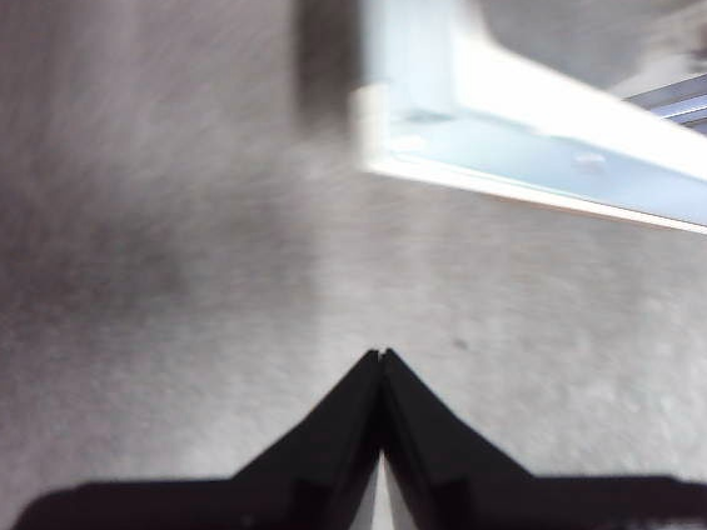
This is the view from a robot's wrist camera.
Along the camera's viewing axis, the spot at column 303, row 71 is 17.2cm out.
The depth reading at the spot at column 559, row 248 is 24.3cm.
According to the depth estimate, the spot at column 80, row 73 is 13.7cm from the camera.
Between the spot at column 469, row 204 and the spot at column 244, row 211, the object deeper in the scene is the spot at column 469, row 204.
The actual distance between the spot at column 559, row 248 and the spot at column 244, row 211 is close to 14.7cm.
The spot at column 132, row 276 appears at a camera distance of 14.1cm.
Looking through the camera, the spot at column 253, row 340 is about 15.9cm away.
